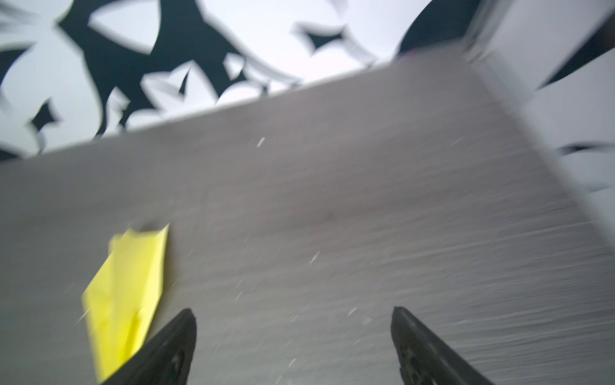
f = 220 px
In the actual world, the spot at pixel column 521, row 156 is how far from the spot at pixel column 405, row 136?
about 14.6 cm
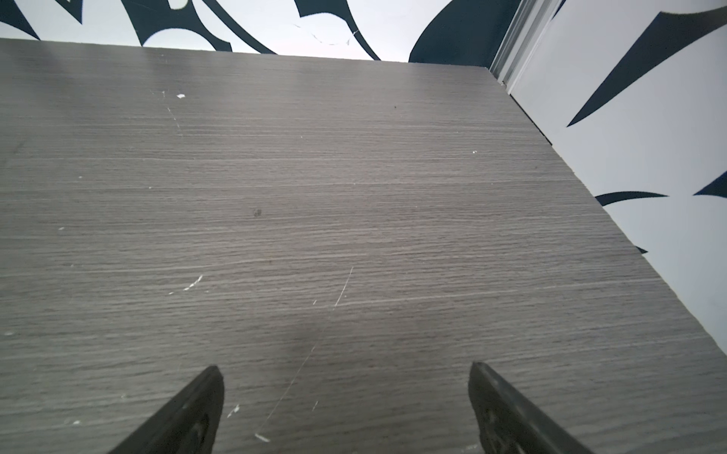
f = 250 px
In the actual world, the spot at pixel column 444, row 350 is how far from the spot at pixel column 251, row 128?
about 23.7 cm
